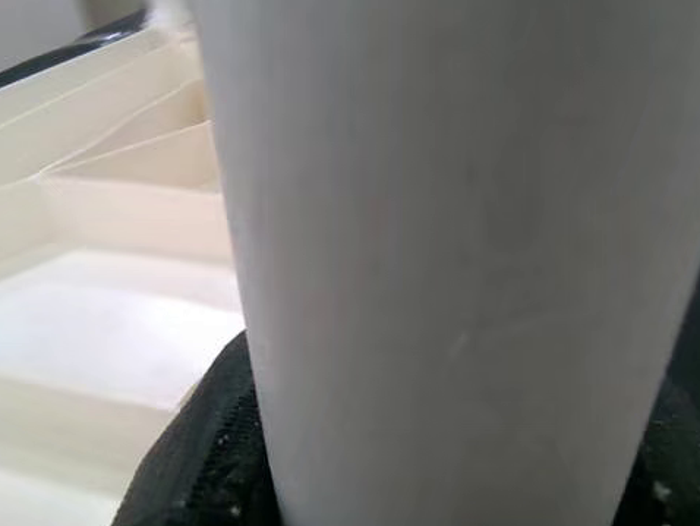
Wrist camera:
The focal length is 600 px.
### Would you say the spot at (28, 82) sits under 80 cm away from the camera?
Yep.

### Can you tell how far the spot at (658, 164) is from the camera? Measure in centimeters. Leave out the unit.
4.6

### Could you estimate how far the spot at (21, 290) is from the camera? Measure in centimeters. Leave out the unit.
28.2

